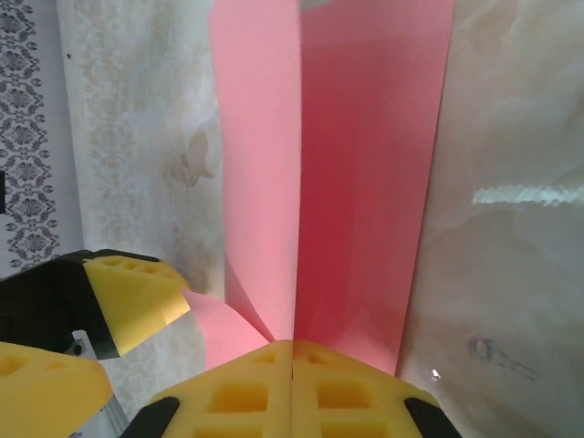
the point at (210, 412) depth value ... 6 cm
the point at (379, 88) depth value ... 9 cm
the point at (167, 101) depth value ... 22 cm
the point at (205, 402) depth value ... 6 cm
